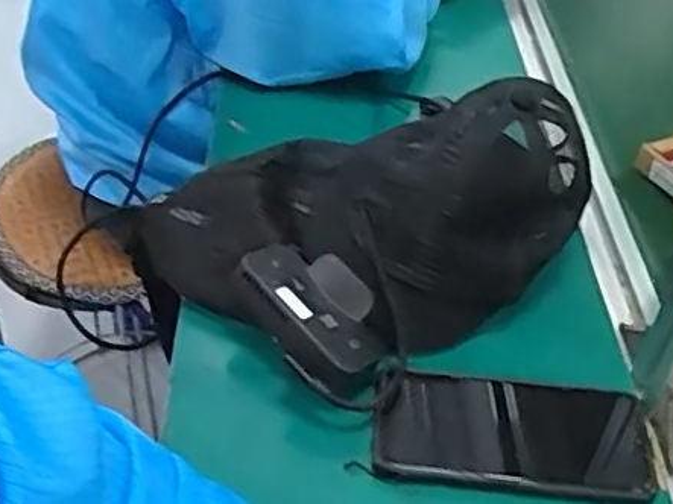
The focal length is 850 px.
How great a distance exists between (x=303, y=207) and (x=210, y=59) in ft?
0.898

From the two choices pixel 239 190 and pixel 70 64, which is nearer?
pixel 239 190

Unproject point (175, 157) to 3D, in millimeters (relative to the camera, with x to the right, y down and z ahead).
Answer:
(-164, -97, 861)

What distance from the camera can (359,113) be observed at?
806 mm

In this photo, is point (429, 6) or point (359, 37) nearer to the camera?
point (359, 37)

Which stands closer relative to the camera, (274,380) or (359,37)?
(274,380)

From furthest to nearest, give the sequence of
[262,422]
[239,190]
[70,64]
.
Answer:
[70,64] → [239,190] → [262,422]

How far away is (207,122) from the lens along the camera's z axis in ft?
2.808

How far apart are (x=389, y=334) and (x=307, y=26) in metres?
0.328

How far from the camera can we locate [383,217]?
555 millimetres

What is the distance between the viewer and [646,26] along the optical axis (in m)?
1.432

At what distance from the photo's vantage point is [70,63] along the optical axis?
80.9 centimetres

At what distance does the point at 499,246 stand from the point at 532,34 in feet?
1.566

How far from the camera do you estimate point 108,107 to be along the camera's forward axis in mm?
840

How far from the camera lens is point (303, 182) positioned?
0.617 metres

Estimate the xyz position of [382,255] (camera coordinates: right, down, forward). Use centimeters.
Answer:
(3.0, 0.2, 55.2)

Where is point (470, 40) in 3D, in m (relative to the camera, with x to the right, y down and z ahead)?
(0.144, -0.229, 0.921)

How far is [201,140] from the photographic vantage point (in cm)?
84.6

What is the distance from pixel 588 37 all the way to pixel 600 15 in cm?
4.2

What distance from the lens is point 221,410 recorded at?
0.541m

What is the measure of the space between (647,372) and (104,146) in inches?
22.54

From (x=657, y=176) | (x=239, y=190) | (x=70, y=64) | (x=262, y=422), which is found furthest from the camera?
(x=70, y=64)

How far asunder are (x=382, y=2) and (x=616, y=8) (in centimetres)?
91.3
